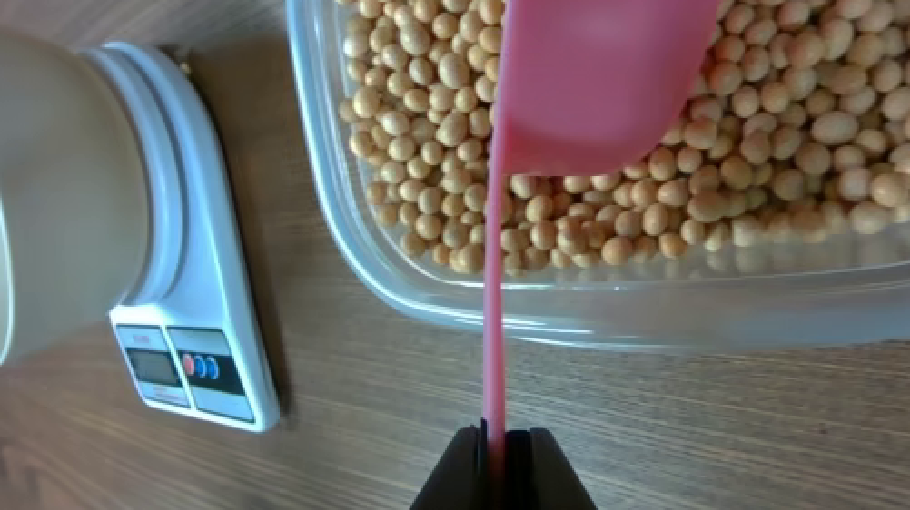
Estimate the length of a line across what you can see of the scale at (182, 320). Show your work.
Actual size ≈ 21.5 cm
Edge pixels: (122, 42), (207, 419)
Size in pixels = √((207 − 122)² + (419 − 42)²) = 386 px
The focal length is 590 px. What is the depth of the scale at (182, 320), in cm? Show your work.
Distance = focal length × actual size ÷ size in pixels = 590 × 21.5 ÷ 386 = 32.9 cm
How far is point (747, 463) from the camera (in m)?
0.175
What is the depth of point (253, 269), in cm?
31.5
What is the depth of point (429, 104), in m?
0.139
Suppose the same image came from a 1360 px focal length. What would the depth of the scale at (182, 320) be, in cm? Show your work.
Distance = focal length × actual size ÷ size in pixels = 1360 × 21.5 ÷ 386 = 75.8 cm
